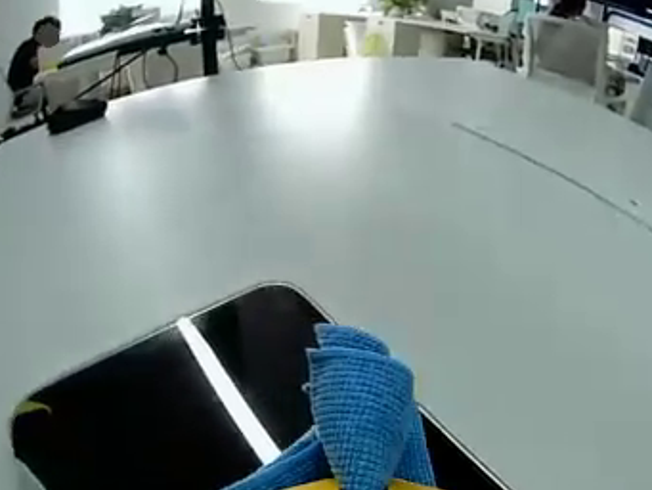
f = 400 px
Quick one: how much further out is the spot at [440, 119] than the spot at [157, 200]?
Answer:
0.186m.
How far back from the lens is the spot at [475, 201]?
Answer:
0.293m.
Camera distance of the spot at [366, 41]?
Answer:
3.753m.
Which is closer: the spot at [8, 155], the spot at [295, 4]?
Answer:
The spot at [8, 155].
